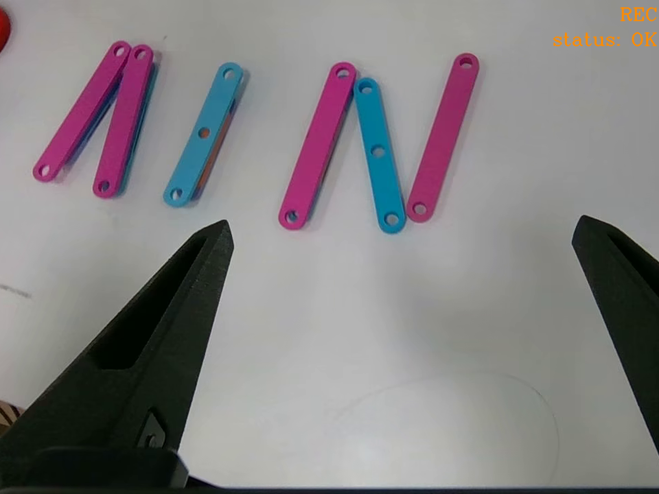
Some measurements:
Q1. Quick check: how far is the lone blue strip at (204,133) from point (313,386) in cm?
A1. Approximately 20.0 centimetres

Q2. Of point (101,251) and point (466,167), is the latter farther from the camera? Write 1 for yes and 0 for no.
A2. 0

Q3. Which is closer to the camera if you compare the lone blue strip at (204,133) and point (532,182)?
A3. Point (532,182)

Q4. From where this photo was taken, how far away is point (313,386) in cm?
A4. Approximately 28.5 centimetres

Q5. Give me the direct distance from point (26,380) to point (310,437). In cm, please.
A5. Approximately 21.4 centimetres

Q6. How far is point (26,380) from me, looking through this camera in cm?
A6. Approximately 33.6 centimetres

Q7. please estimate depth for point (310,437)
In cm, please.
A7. Approximately 27.8 centimetres

